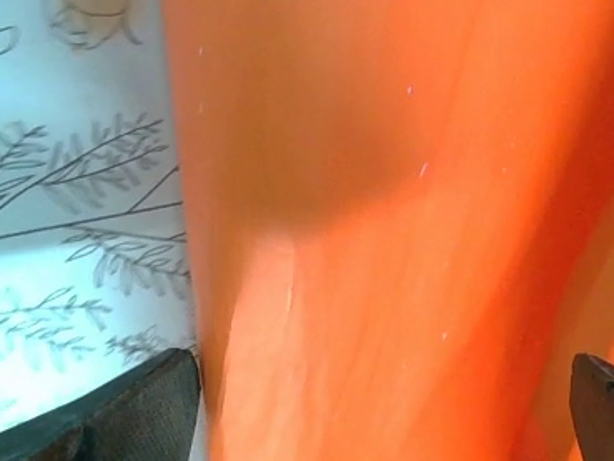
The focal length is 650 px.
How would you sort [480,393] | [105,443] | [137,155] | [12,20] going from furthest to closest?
1. [480,393]
2. [137,155]
3. [12,20]
4. [105,443]

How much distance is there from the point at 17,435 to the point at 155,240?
8.5 centimetres

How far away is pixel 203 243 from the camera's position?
170 mm

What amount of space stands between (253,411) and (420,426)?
63 millimetres

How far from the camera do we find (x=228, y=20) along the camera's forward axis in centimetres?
15.8

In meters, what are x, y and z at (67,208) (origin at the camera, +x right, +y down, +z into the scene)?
(-0.058, -0.005, 0.166)

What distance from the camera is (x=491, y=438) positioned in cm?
22.7

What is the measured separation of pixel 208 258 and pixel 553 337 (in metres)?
0.135

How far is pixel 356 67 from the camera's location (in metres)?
0.168

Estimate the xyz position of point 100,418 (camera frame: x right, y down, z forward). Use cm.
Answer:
(-3.3, 3.0, 10.5)

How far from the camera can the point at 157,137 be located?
0.172 meters

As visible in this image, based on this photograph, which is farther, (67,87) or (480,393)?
(480,393)

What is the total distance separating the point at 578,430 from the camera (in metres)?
0.133

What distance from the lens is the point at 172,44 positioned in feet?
0.534

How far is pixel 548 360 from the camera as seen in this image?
0.233m

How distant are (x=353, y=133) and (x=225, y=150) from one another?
3.3cm

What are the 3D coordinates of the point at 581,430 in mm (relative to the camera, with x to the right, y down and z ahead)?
(59, 43, 131)

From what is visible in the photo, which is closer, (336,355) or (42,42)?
(42,42)

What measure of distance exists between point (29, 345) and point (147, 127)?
6.3cm

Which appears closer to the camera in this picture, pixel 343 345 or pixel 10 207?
pixel 10 207

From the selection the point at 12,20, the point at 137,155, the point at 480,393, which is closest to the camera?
the point at 12,20

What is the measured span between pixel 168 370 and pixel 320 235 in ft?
0.186

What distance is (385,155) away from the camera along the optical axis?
177 mm
